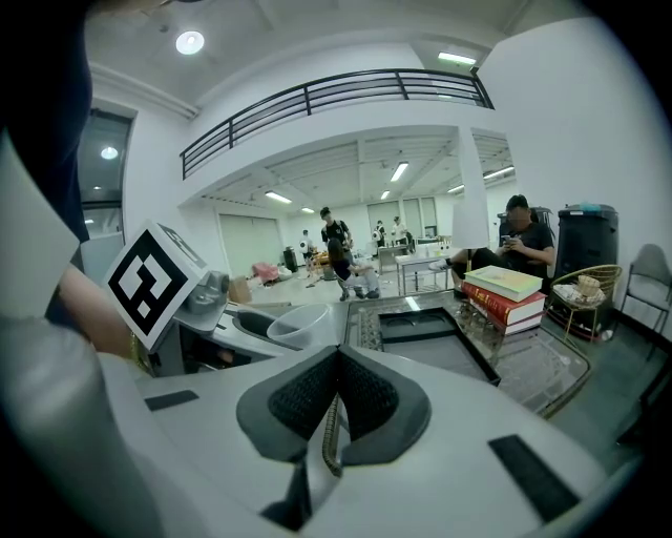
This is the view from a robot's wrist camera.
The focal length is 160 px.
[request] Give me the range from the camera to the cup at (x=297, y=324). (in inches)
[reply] 7.4 inches.
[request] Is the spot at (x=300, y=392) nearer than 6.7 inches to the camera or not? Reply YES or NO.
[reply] YES.
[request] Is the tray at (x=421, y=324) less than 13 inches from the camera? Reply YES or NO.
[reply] NO.
